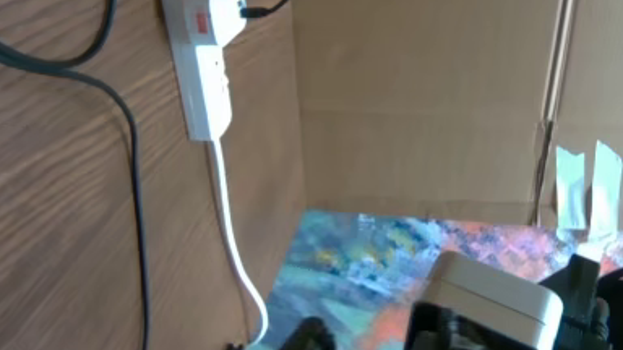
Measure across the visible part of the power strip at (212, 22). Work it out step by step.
Physical span ≈ 6.3 cm
Edges: (169, 31), (240, 17)
Span in pixels = sqrt((240 - 169)^2 + (31 - 17)^2) = 72 px
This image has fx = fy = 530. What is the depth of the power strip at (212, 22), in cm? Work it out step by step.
Distance = focal length * physical span / span in pixels = 530 * 6.3 / 72 = 46.4 cm
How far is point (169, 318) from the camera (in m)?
0.494
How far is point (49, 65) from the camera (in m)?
0.320
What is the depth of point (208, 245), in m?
0.574
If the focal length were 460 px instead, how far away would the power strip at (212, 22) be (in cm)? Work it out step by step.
Distance = focal length * physical span / span in pixels = 460 * 6.3 / 72 = 40.2 cm
